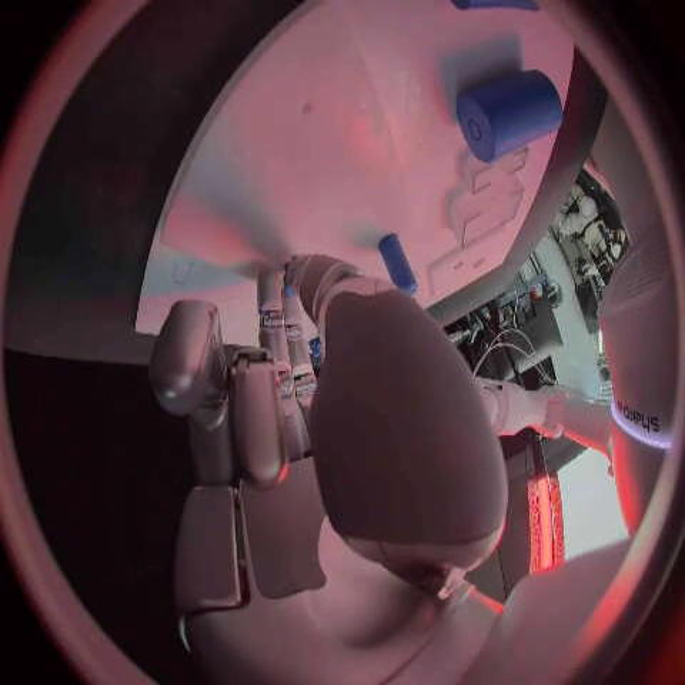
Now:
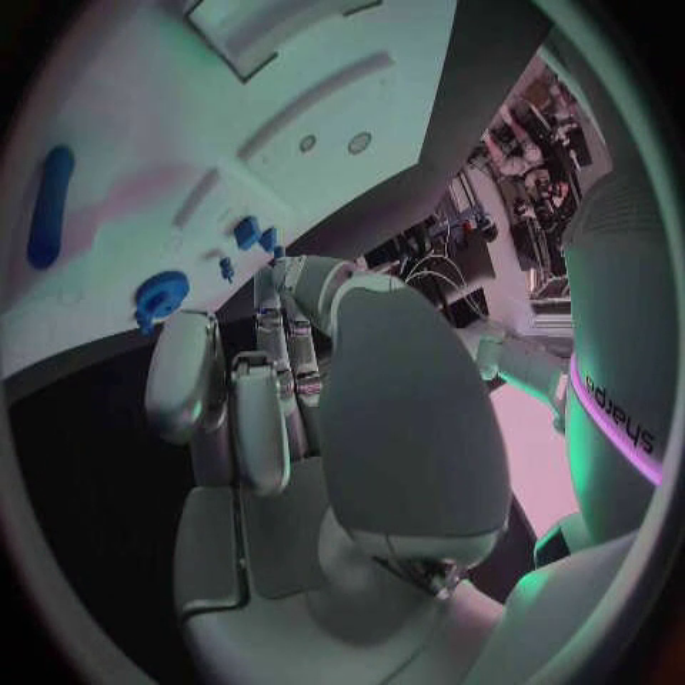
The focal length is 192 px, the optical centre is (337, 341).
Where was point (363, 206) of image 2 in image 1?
[465, 291]
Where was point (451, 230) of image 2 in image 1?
[519, 299]
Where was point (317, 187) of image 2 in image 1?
[450, 283]
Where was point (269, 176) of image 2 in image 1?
[435, 277]
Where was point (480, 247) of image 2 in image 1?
[547, 314]
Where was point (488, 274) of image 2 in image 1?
[556, 341]
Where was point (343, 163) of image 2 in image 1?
[468, 270]
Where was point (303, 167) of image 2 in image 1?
[451, 273]
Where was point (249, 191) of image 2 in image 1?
[423, 284]
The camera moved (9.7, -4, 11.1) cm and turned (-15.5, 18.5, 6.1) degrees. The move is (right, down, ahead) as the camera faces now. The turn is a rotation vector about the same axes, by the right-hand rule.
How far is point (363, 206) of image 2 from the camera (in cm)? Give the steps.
Match in image 1: (465, 291)
Lens distortion: too large to triangulate
Depth by eye ≈ 27.0 cm
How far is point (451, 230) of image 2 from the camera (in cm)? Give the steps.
Match in image 1: (519, 299)
Lens distortion: too large to triangulate
Depth by eye ≈ 130.5 cm
